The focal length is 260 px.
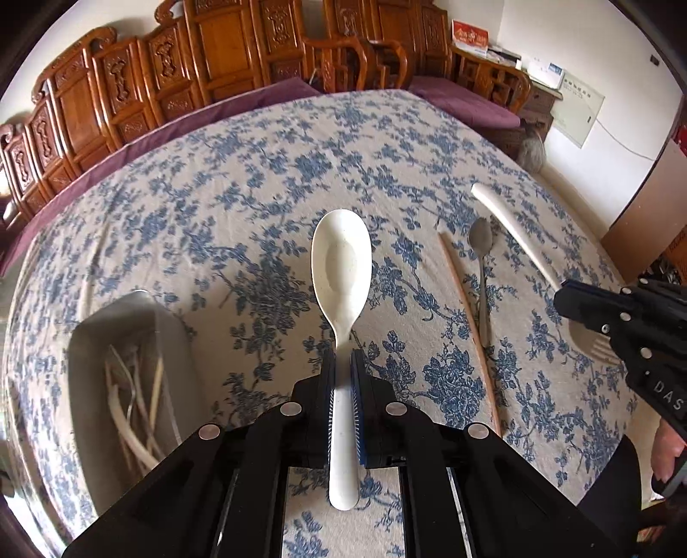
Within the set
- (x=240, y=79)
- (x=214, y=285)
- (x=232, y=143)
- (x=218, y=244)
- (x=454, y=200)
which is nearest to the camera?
(x=214, y=285)

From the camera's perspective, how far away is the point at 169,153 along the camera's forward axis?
14.65 inches

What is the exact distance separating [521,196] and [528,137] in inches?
53.72

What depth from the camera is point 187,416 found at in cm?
13.8

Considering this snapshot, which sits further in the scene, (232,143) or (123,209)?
(232,143)

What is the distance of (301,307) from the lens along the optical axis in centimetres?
22.1

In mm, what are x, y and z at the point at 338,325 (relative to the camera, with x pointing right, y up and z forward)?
(-3, -17, 134)

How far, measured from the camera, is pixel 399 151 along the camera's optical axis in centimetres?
34.8

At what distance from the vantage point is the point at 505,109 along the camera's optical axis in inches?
30.88

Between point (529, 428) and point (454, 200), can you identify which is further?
point (454, 200)

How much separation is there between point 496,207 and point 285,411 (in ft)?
0.514

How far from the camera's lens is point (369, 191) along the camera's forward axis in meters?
0.296

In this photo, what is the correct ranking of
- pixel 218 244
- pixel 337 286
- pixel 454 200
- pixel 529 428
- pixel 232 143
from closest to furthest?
pixel 337 286 → pixel 529 428 → pixel 218 244 → pixel 454 200 → pixel 232 143

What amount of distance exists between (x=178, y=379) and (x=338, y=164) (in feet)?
1.018

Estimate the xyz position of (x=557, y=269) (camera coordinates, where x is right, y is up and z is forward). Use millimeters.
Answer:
(265, 28, 248)

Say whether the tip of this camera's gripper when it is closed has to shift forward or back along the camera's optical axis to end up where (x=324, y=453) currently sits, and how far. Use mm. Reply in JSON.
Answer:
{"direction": "back", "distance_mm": 64}

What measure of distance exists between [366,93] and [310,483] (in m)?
0.699

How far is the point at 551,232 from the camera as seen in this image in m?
0.280

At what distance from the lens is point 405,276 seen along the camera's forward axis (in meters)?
0.238

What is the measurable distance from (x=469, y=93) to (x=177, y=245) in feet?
4.233

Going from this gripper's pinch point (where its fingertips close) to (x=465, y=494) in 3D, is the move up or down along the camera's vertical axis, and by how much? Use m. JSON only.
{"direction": "down", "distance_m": 0.021}

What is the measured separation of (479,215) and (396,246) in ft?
0.422

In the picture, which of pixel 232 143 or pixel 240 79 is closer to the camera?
pixel 232 143

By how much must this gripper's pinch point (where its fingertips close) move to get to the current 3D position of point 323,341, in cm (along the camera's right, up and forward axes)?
(-1.5, -0.4, 7.6)

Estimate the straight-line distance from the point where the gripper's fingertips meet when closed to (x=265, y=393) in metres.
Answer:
0.091

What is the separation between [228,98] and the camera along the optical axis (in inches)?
31.79

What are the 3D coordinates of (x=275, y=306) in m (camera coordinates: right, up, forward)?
(-0.058, -0.012, 0.221)
